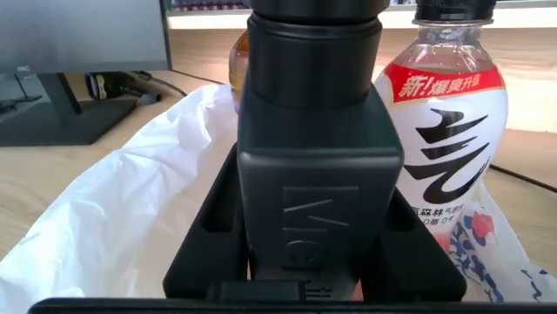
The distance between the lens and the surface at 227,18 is 38.5 centimeters.
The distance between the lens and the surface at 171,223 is 17.3 centimeters.
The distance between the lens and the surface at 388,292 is 7.0 centimeters.
